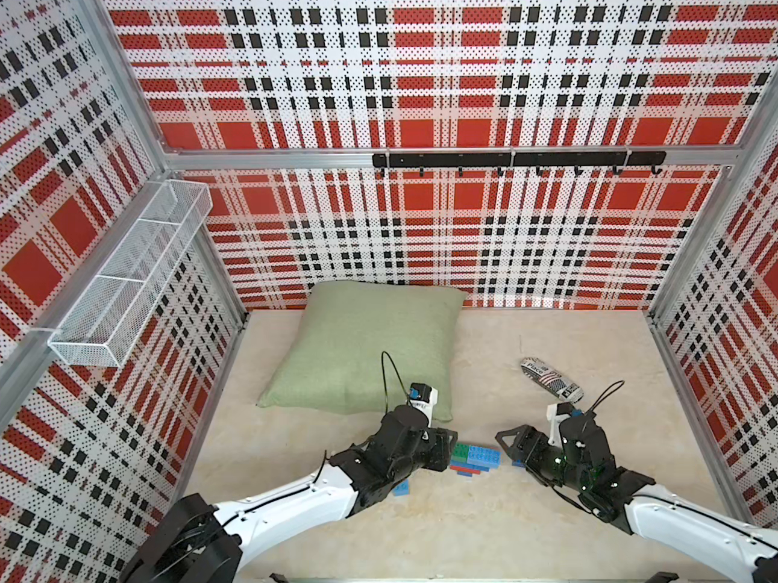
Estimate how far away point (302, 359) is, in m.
0.983
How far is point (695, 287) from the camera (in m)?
1.119
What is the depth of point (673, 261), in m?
1.147
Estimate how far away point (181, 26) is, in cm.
75.4
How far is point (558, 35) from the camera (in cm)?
76.6
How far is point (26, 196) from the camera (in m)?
0.623
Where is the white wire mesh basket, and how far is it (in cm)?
(103, 330), 69.6 cm
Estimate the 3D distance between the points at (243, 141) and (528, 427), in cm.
80.0
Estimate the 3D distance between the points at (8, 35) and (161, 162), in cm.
30.3
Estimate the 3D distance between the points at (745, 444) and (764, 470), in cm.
6.7
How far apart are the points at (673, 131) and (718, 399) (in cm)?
59.8
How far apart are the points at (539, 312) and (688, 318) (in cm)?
38.0
